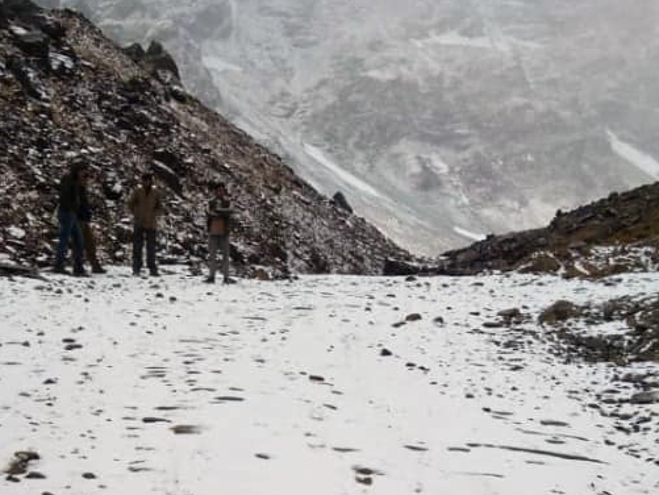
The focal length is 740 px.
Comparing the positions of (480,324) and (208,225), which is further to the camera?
(208,225)

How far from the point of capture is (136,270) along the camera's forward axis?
19.8m

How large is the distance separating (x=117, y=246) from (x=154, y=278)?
2.92 m

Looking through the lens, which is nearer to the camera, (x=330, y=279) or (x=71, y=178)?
(x=71, y=178)

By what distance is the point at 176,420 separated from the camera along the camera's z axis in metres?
7.86

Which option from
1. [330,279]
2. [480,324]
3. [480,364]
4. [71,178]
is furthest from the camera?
[330,279]

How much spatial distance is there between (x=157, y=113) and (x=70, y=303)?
21051 millimetres

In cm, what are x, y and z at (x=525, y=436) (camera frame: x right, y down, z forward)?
(226, 219, 860)

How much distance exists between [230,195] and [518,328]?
19.0 metres

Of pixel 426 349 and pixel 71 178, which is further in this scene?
pixel 71 178

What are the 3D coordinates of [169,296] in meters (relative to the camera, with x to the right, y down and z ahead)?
(-3.66, 1.13, 16.64)

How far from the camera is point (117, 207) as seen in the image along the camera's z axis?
23.9 meters

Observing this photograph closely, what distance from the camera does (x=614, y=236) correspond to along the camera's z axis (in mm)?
27843

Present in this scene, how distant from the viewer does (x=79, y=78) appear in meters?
31.9

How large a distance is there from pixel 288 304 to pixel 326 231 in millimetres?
19842

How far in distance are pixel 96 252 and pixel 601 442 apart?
15.9m

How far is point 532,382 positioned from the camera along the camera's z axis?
11237 millimetres

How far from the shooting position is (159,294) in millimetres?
16885

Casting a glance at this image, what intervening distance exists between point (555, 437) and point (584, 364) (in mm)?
3948

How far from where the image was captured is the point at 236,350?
11.9 metres

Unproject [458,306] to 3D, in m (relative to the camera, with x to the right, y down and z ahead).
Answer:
(3.00, 1.38, 17.42)

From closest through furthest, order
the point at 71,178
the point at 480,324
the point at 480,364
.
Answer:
the point at 480,364 → the point at 480,324 → the point at 71,178

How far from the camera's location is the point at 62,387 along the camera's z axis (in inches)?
348
